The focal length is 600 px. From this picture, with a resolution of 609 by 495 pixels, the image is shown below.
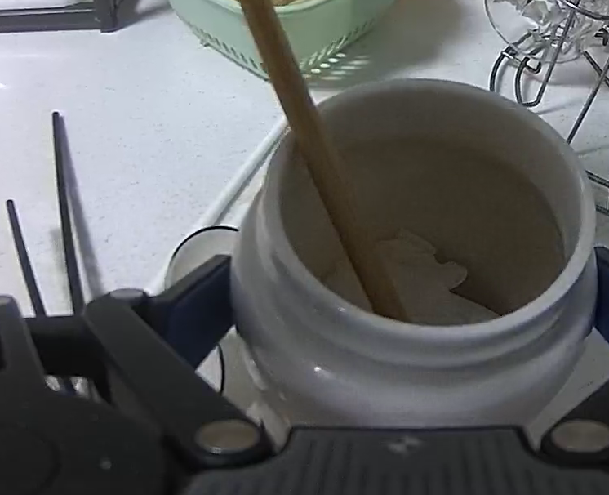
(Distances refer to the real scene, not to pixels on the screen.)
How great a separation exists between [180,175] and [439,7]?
0.21 m

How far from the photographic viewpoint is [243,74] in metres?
0.33

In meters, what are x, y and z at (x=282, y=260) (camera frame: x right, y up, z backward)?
(-0.004, -0.002, -0.098)

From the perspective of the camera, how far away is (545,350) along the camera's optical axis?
0.314 ft

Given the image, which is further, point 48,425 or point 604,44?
point 604,44

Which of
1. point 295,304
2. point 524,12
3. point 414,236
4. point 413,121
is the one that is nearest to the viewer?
point 295,304

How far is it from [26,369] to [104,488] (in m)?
0.03

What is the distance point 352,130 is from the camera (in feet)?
0.40

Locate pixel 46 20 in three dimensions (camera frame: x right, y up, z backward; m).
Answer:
(-0.177, 0.139, -0.355)

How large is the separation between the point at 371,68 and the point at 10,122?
21.1 cm

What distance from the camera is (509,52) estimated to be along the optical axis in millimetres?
329

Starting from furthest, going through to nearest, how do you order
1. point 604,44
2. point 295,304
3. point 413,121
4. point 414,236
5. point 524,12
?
1. point 604,44
2. point 524,12
3. point 414,236
4. point 413,121
5. point 295,304

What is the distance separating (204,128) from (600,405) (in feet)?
0.88

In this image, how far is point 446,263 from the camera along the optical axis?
14.8 cm

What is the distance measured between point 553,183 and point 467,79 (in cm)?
22.8

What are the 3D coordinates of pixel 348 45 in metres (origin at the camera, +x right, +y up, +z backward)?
(0.025, 0.119, -0.340)

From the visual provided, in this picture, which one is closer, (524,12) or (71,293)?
(71,293)

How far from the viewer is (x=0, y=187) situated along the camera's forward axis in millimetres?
281

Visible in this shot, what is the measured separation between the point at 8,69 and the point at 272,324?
12.62 inches

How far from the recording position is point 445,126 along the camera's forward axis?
0.12 meters

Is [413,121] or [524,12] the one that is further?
[524,12]

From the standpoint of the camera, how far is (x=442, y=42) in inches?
13.44

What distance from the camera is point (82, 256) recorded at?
0.848 feet
